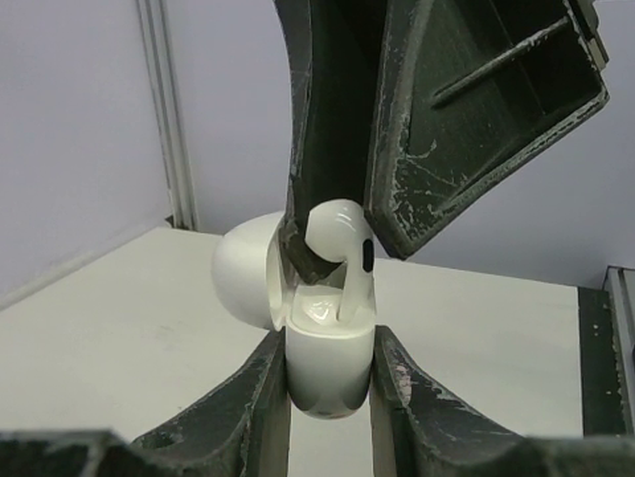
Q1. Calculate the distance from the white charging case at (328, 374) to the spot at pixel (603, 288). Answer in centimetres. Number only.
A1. 74.8

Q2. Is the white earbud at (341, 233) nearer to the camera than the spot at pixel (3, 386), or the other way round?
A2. white earbud at (341, 233)

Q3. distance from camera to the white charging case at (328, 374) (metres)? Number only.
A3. 0.109

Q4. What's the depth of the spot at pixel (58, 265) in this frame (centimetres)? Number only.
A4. 76.5

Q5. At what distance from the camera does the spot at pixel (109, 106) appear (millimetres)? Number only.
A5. 820

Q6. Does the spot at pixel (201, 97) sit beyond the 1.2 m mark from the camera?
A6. no

